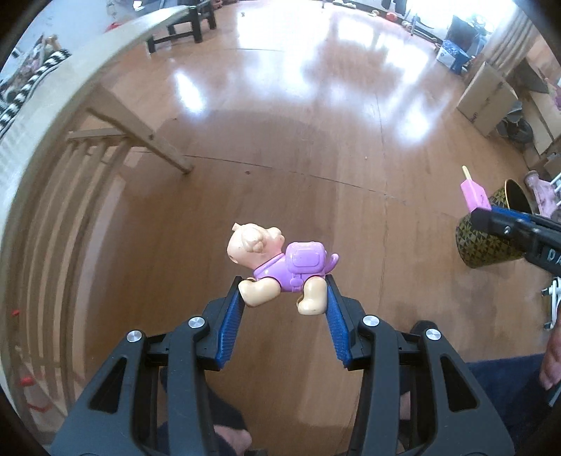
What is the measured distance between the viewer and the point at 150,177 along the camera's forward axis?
581mm

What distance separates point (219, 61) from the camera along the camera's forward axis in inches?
31.95

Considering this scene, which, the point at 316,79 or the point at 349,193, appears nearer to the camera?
the point at 349,193

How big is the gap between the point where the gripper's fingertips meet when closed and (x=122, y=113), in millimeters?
402

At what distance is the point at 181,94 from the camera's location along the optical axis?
0.719 m

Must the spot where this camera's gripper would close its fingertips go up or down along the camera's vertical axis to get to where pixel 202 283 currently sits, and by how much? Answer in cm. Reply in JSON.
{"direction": "down", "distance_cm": 10.2}

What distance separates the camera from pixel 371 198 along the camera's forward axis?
1.918 ft

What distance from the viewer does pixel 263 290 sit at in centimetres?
10.9

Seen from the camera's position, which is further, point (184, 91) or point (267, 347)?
point (184, 91)

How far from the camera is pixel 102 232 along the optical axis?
0.516 meters

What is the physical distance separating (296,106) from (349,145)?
0.806ft

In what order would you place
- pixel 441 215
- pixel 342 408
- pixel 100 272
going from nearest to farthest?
1. pixel 342 408
2. pixel 100 272
3. pixel 441 215

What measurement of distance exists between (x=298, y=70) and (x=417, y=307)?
1028mm

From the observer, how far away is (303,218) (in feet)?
1.823

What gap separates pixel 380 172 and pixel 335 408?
70.2 cm

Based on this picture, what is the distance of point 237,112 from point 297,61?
0.490m

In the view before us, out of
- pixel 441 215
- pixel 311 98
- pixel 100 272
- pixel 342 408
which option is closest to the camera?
pixel 342 408

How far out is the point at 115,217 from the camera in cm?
53.4

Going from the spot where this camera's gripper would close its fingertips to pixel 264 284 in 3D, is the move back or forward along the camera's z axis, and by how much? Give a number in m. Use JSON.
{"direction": "back", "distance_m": 0.020}

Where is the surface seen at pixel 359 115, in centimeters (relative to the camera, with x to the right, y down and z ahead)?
(29.7, -42.5, 69.9)

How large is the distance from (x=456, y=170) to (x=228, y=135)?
90.3cm

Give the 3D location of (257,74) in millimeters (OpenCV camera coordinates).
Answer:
(-107, -673, 766)

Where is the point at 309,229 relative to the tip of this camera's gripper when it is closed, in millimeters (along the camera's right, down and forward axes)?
(72, -30, 415)

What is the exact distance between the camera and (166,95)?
2.357 feet

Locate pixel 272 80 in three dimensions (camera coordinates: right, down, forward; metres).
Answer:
(-0.036, -0.619, 0.750)

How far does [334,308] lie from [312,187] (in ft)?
1.695
